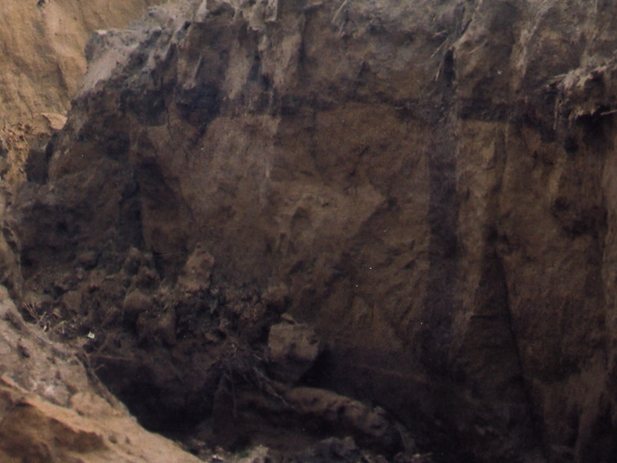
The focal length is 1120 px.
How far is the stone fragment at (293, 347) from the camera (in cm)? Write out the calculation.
Edges: (290, 320), (290, 384)
True size ≈ 30.2 cm
Size in pixels = 384 − 320 = 64 px
Distance from the camera = focal length × true size ÷ size in pixels = 1120 × 30.2 ÷ 64 = 528.5 cm
